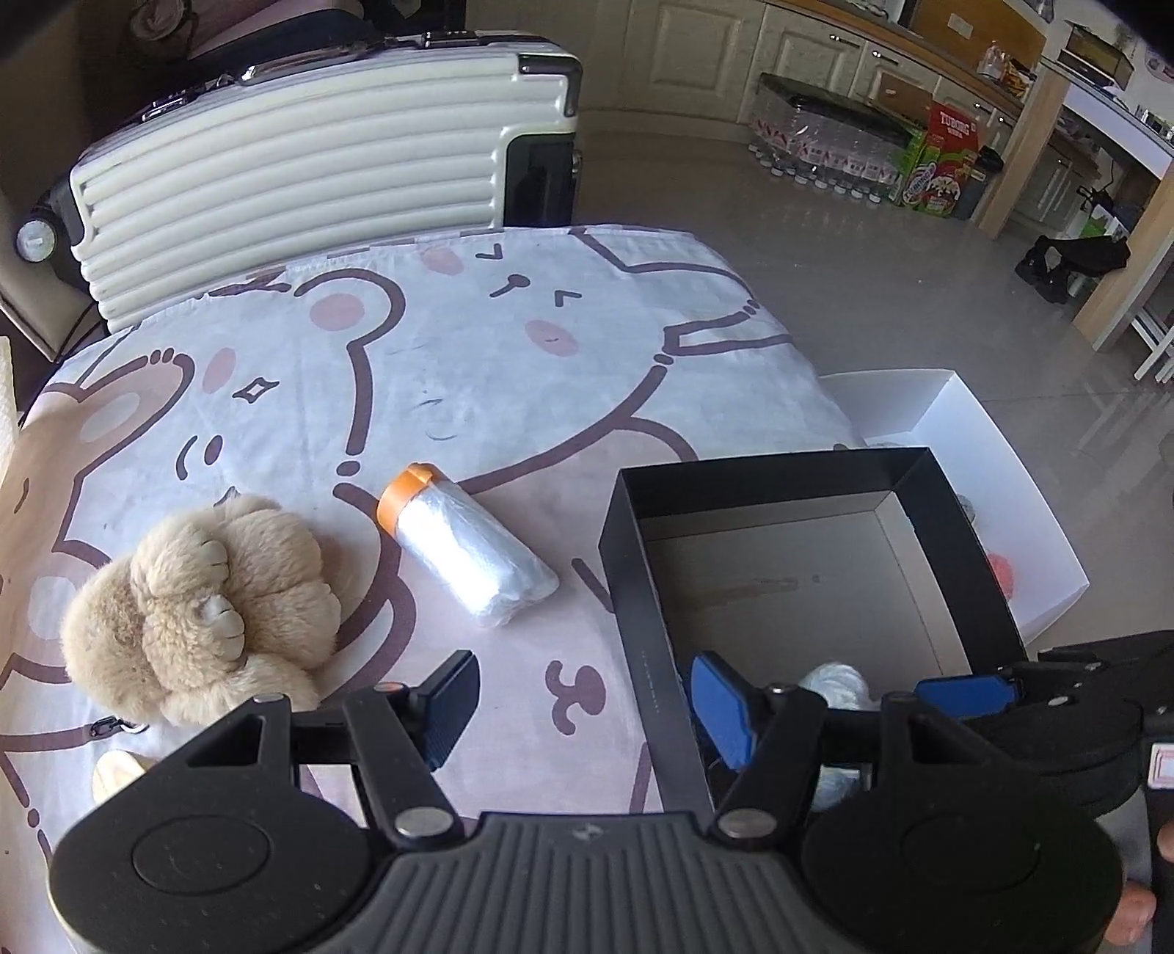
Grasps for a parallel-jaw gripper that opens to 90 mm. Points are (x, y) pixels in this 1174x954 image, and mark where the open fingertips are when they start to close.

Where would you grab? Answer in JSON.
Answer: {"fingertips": [[415, 605], [486, 494]]}

